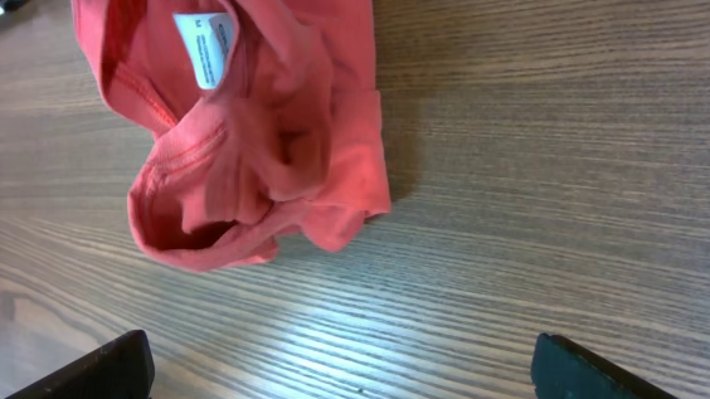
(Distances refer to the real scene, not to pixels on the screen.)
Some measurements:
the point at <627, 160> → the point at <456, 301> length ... 11.7 centimeters
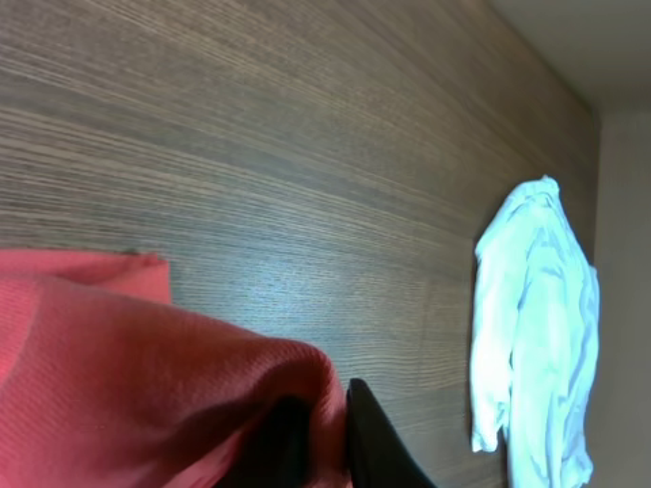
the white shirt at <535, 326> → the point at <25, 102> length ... 54.1 centimeters
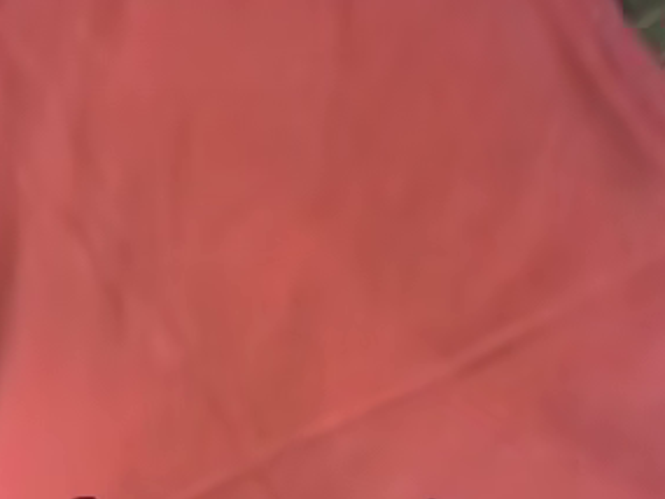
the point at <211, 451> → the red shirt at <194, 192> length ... 8.9 centimeters
